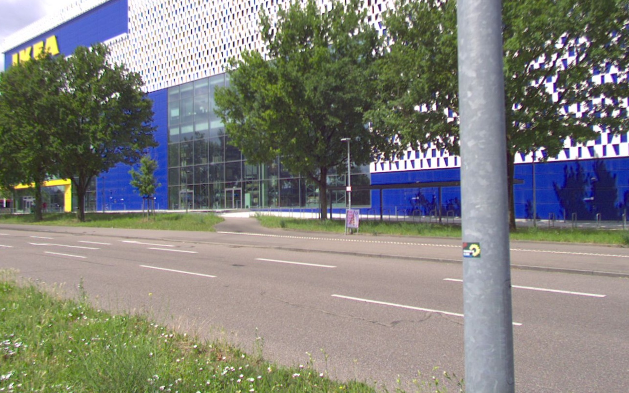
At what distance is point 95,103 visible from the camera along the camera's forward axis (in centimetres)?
4017

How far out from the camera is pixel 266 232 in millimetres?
27275

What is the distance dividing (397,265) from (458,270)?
1.80 m

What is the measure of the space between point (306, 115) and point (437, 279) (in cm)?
2034

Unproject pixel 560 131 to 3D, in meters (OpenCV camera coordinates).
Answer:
(10.46, -2.70, 21.01)

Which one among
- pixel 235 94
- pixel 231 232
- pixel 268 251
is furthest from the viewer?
pixel 235 94

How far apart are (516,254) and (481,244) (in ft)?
10.9

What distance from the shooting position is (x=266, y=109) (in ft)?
88.7

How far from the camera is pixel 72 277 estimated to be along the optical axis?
9.83m

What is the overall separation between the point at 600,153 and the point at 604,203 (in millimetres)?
3263

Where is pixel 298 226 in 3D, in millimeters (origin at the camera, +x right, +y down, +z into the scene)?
(-1046, 1937, 31765)

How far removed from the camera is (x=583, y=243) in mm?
17624

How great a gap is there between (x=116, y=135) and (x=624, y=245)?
42.9 metres

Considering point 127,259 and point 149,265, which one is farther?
point 127,259

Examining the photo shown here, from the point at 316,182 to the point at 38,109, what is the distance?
24339 millimetres

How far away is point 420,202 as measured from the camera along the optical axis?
40.5 m

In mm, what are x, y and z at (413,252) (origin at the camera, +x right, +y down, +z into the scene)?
(3285, 1822, 16305)

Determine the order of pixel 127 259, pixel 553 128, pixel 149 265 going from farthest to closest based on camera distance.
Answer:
pixel 553 128 → pixel 127 259 → pixel 149 265

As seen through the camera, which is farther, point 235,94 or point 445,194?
point 445,194

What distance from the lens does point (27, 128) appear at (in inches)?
1459

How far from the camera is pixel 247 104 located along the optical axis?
1190 inches

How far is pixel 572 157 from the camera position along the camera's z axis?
1336 inches

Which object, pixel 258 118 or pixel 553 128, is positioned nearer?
pixel 553 128
